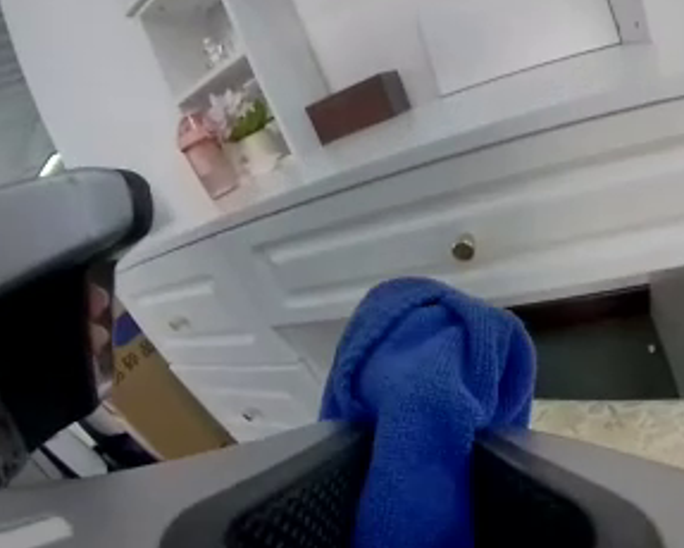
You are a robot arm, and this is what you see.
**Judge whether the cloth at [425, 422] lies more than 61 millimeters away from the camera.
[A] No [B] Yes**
[B]

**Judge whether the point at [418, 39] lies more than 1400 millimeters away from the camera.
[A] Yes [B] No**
[B]

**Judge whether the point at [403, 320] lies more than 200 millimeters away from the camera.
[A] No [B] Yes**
[A]

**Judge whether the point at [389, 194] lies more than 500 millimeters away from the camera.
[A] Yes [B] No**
[B]

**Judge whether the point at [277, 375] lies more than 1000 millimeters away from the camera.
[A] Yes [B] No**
[B]

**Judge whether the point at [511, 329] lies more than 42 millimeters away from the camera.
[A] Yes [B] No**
[A]

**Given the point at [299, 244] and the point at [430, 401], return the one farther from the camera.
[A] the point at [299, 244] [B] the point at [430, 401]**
[A]

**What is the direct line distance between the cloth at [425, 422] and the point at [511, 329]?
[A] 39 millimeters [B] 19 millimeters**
[A]

